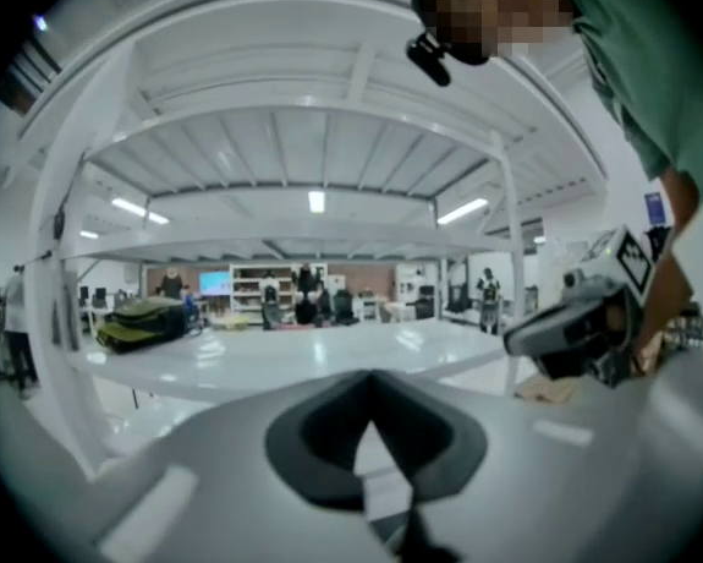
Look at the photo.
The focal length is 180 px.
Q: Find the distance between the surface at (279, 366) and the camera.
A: The picture puts the surface at (279, 366) at a depth of 54.8 cm.
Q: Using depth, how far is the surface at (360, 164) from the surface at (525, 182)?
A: The actual distance between the surface at (360, 164) and the surface at (525, 182) is close to 330.9 cm.
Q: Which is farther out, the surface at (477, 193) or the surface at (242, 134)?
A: Between the surface at (477, 193) and the surface at (242, 134), the more distant from the lens is the surface at (477, 193).
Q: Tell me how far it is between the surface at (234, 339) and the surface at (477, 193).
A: Between the surface at (234, 339) and the surface at (477, 193), the distance is 360.6 cm.
